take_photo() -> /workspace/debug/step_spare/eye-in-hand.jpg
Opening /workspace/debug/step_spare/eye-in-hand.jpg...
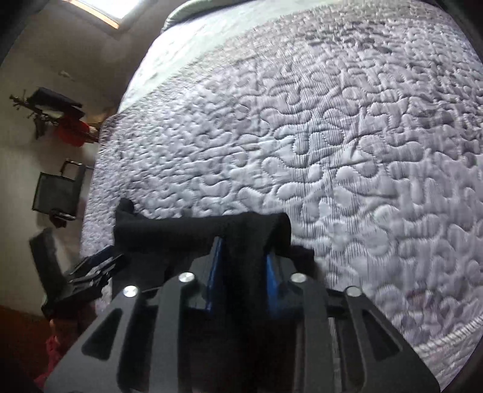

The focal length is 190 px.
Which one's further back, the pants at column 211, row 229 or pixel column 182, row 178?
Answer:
pixel column 182, row 178
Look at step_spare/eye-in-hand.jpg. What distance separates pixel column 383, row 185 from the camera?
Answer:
0.120 m
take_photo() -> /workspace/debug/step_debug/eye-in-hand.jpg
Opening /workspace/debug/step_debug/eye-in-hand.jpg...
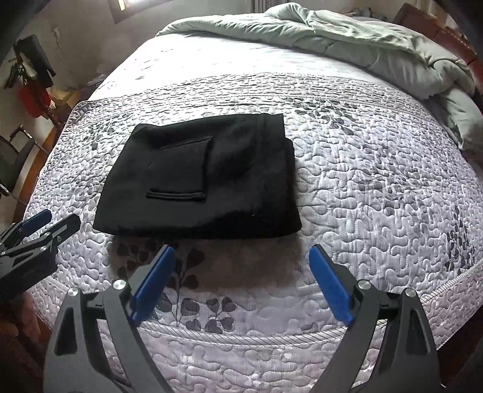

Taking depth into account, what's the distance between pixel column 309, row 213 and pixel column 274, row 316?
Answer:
0.147 m
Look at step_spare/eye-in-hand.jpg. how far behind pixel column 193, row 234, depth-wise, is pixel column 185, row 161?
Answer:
0.107 m
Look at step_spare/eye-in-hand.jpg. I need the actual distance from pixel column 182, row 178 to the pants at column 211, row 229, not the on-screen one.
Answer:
0.138 m
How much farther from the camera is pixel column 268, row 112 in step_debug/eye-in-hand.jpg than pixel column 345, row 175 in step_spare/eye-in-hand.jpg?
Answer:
0.221 m
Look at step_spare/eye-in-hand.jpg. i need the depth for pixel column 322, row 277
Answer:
0.135 m
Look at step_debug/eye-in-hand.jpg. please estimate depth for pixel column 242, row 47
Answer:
0.630 m
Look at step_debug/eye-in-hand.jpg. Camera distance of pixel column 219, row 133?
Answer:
0.250 m
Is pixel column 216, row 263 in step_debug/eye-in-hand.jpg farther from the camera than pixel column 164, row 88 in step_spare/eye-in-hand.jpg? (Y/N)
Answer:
N
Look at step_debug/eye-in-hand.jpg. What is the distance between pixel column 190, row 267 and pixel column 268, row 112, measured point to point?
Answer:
0.330 m
